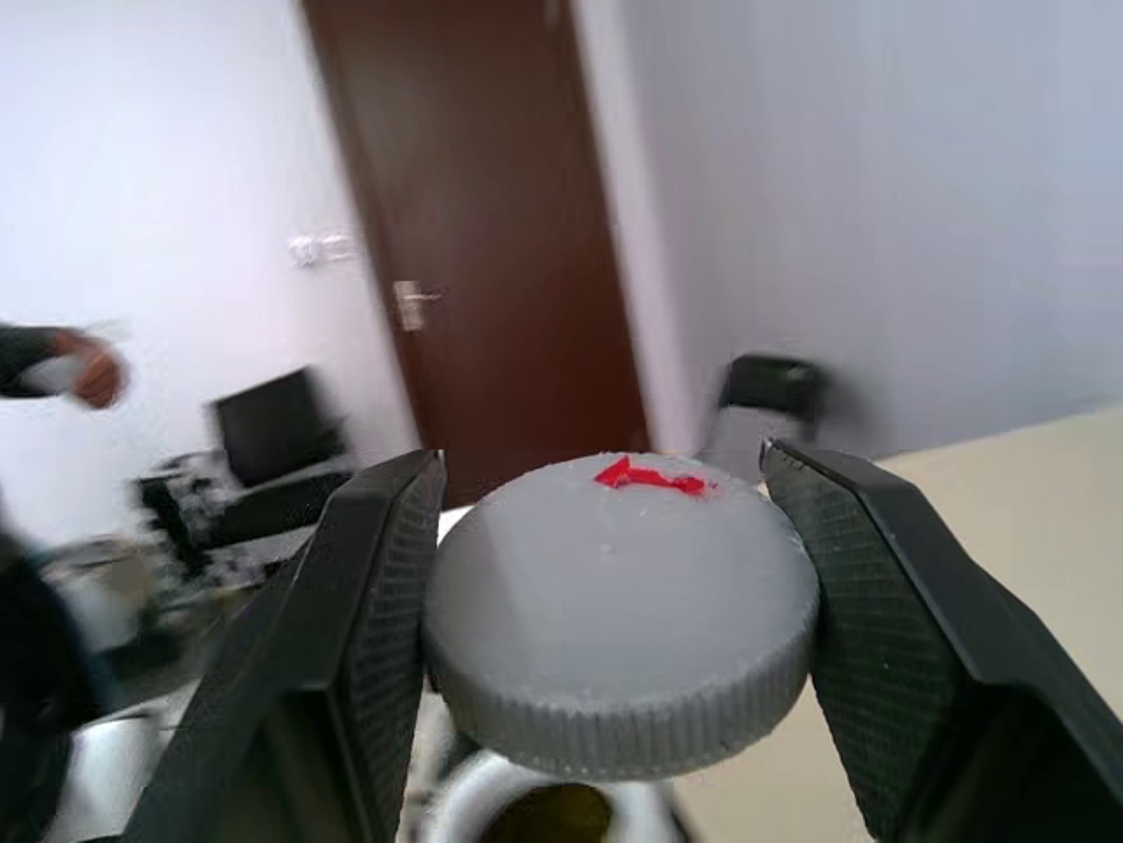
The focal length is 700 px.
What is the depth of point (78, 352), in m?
0.85
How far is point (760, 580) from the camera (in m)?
0.08
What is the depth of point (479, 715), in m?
0.07
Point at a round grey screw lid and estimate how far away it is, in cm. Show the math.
Pixel: (618, 633)
Edge pixels: (425, 617), (815, 617)
Apparent size = 815 − 425 = 390 px
Physical size ≈ 4.4 cm
Depth = focal length × physical size / apparent size = 700 × 4.4 / 390 = 7.9 cm
